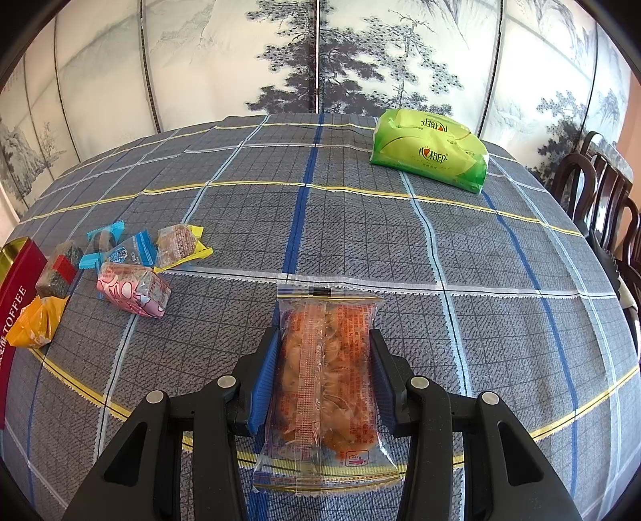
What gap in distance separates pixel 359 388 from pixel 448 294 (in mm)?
93

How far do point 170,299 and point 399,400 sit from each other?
147mm

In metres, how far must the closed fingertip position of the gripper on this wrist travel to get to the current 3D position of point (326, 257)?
0.06

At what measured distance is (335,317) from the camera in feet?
0.38

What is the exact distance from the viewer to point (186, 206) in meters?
0.21

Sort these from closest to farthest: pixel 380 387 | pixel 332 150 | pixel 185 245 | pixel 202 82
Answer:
pixel 380 387 < pixel 185 245 < pixel 332 150 < pixel 202 82

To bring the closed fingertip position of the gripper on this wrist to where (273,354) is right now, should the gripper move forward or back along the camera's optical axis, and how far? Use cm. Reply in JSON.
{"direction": "back", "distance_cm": 3.0}

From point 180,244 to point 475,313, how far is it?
0.661 ft

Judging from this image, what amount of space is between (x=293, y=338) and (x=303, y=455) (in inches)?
2.13

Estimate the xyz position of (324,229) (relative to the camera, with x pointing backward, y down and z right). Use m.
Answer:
(-0.185, -0.032, 0.002)

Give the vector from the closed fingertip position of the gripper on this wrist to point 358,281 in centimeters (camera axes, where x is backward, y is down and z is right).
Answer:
(-2.5, -3.1, 2.2)

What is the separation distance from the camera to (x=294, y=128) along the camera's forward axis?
0.35 m

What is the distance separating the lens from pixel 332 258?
165 millimetres

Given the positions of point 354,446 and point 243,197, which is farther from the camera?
point 243,197

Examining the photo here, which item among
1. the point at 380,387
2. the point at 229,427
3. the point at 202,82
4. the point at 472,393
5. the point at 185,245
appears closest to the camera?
the point at 229,427

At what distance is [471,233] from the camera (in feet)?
0.62

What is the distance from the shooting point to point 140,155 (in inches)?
13.00

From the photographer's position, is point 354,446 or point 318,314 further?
point 318,314

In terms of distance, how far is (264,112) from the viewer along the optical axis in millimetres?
527

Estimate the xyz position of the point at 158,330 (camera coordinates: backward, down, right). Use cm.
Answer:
(-12.7, 3.7, -10.1)

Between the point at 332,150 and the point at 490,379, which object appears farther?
the point at 332,150

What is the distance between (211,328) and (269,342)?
0.05m

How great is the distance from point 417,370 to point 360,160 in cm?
23.7

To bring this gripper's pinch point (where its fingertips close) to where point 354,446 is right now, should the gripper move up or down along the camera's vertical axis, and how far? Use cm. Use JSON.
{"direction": "down", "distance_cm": 3.7}

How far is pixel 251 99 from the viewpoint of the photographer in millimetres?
499

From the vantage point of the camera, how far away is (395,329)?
0.13m

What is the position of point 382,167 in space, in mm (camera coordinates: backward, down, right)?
(-257, -119, 69)
